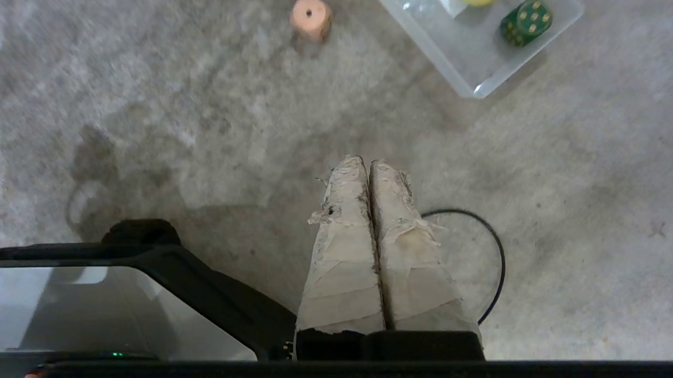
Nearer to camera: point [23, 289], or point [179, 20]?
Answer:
point [23, 289]
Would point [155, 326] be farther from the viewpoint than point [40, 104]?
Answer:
no
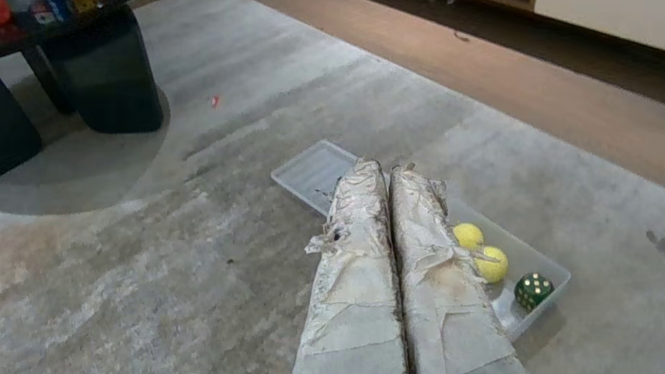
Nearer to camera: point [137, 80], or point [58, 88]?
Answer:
point [137, 80]
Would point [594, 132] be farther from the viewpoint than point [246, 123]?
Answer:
no
